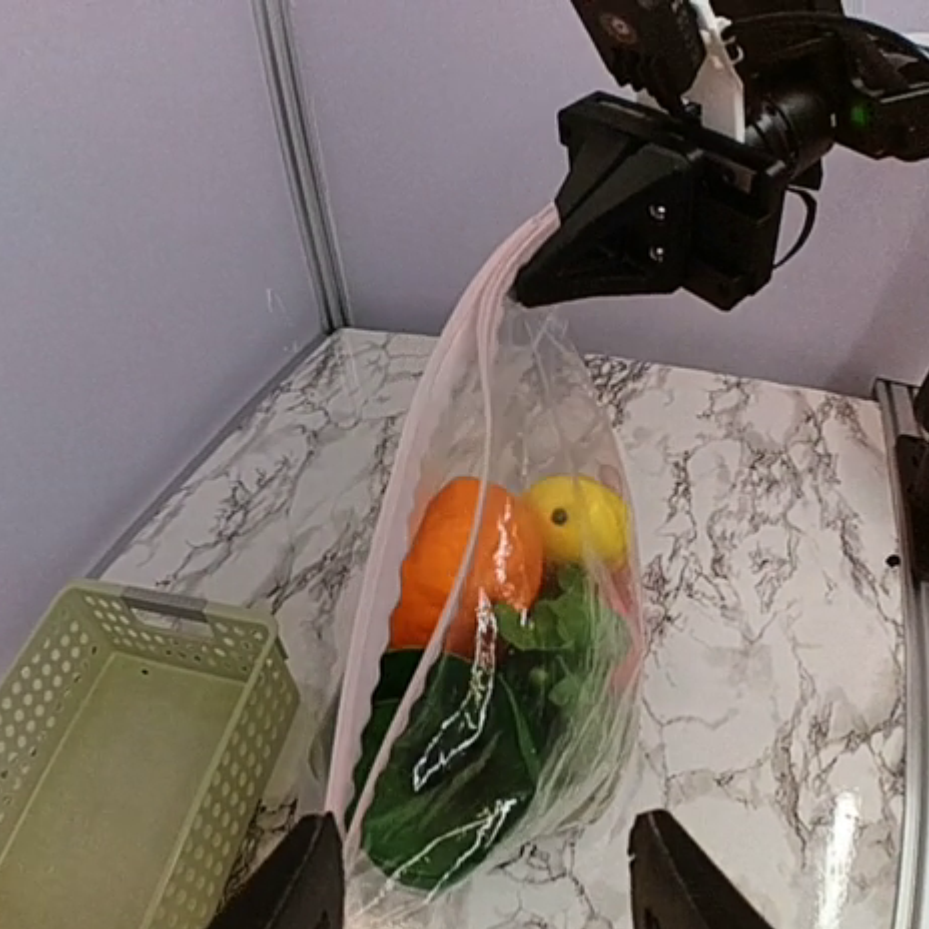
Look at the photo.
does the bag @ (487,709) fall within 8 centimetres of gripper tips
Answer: No
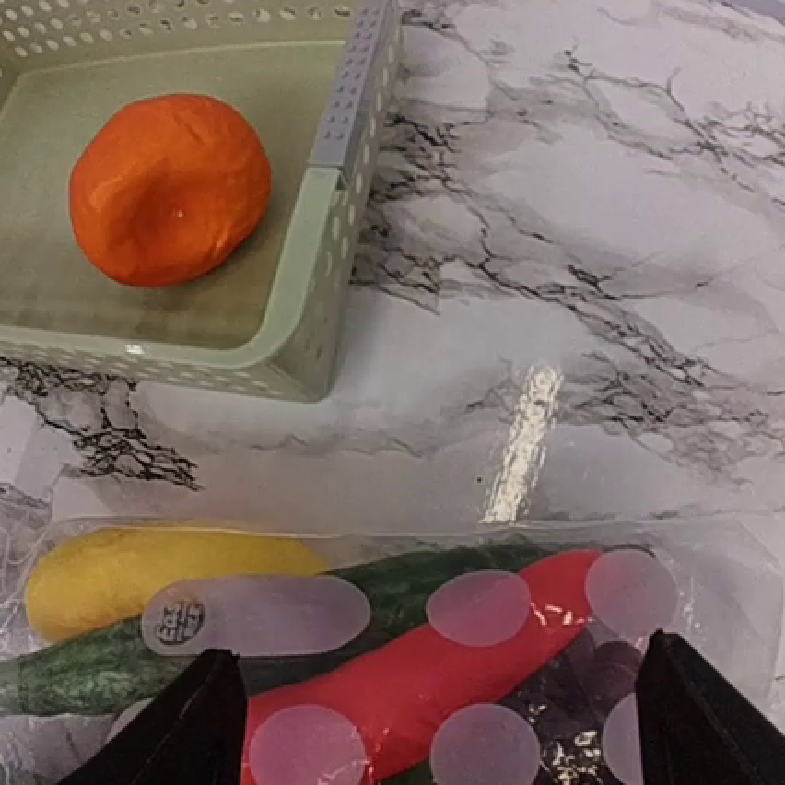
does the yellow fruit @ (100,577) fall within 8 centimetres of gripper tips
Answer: No
